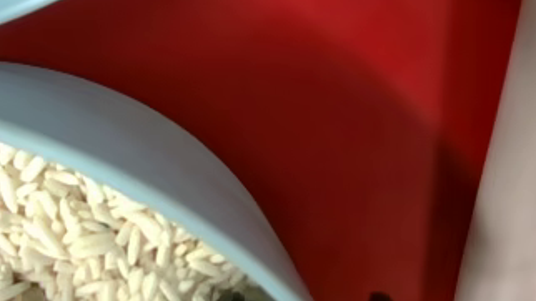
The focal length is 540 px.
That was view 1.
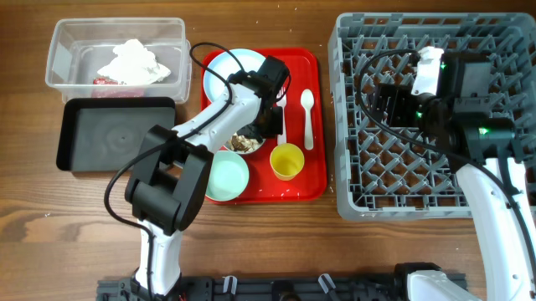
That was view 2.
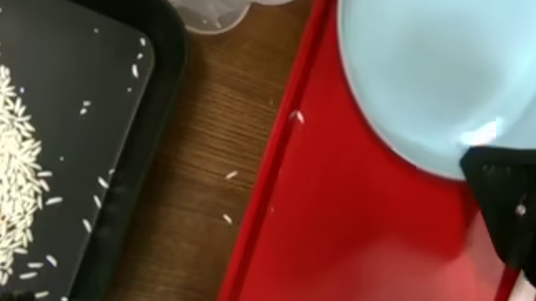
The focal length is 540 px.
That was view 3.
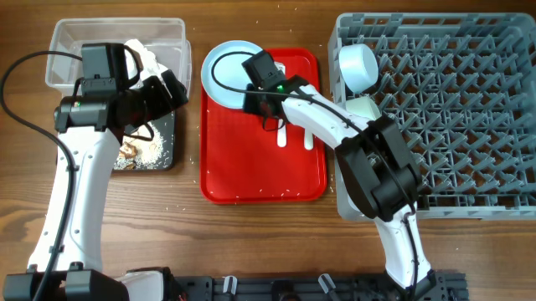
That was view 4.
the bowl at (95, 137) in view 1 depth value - 7 centimetres
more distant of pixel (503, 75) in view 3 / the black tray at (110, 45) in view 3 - pixel (503, 75) in view 3
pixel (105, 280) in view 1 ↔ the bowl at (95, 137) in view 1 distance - 3 centimetres
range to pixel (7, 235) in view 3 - 26 centimetres
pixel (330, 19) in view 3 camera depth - 30 centimetres
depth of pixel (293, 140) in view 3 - 30 centimetres
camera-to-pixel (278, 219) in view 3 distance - 30 centimetres
